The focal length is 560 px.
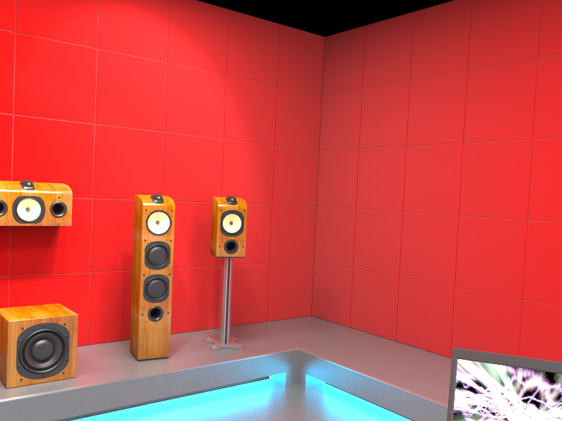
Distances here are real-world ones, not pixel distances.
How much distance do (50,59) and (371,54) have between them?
240 cm

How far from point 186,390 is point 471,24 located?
3.04 meters

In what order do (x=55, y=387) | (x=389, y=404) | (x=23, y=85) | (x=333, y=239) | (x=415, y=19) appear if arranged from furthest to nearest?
(x=333, y=239), (x=415, y=19), (x=23, y=85), (x=389, y=404), (x=55, y=387)

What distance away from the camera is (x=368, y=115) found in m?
4.54

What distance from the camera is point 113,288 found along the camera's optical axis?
3.92m

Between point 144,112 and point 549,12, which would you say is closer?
point 549,12

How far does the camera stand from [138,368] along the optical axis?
3.38 m

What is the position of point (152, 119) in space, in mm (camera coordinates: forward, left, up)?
(4038, 917, 649)

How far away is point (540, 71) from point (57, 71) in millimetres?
3028

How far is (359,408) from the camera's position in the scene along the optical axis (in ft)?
11.6

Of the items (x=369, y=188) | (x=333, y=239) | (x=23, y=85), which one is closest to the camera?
(x=23, y=85)

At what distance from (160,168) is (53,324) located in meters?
1.41

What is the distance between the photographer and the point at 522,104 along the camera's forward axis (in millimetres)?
3486

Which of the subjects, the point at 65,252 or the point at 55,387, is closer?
the point at 55,387

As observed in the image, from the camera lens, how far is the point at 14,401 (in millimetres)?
2827

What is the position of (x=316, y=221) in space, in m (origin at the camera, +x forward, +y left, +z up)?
(5.02, -0.32, -0.10)

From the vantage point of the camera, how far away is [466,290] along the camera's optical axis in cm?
378

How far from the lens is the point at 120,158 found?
3908 millimetres

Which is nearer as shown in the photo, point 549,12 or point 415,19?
point 549,12

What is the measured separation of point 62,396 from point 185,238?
1.55m

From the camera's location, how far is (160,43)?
4.05m

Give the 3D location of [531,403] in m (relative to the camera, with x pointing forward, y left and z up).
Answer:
(1.30, -0.59, -0.45)

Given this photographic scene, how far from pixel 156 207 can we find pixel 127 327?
3.35ft
